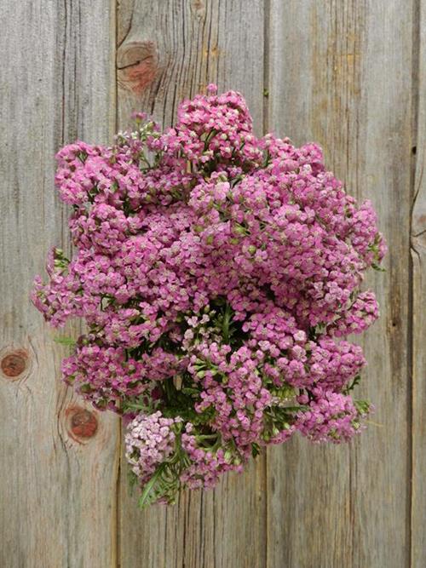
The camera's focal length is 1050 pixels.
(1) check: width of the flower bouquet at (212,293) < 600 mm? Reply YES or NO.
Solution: YES
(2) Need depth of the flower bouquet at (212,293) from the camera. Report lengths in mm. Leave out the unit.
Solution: 903
